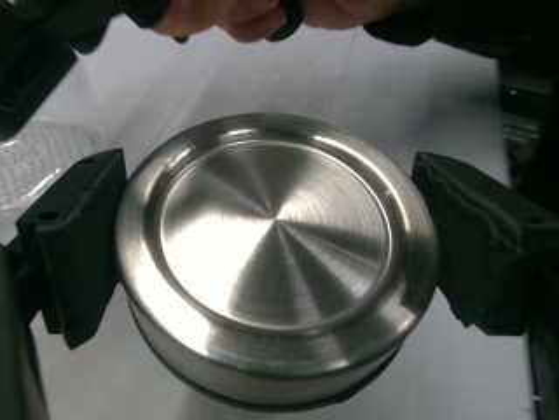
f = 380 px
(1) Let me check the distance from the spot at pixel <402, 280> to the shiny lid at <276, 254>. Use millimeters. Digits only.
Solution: 25
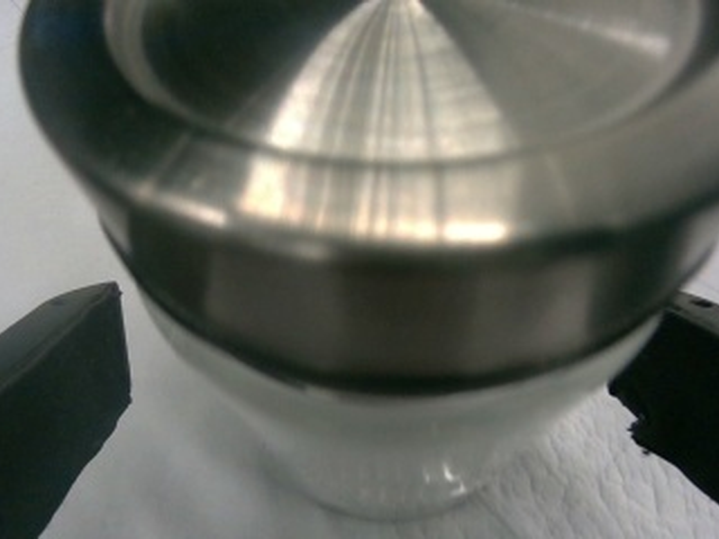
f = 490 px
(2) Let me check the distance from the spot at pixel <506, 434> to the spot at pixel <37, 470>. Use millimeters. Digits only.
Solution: 104
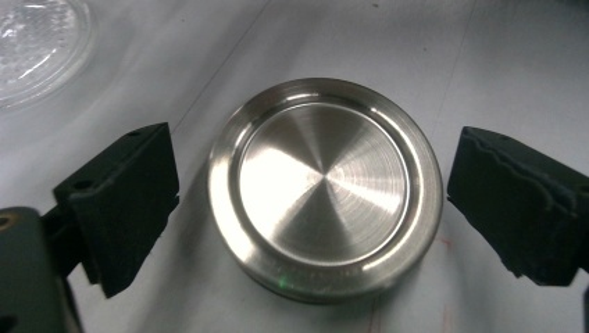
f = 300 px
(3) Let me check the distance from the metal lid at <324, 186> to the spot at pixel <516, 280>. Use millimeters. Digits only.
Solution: 73
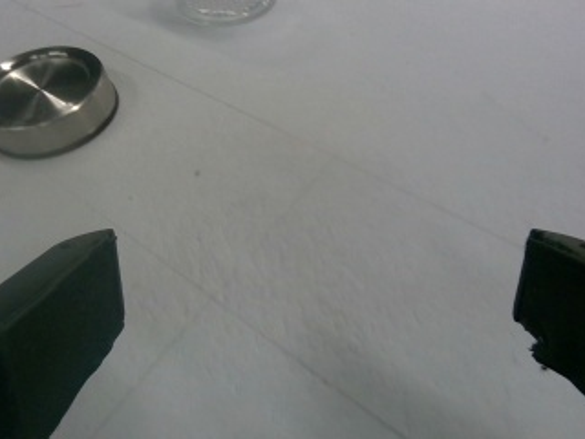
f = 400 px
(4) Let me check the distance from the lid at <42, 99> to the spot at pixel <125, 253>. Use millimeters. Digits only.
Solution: 103
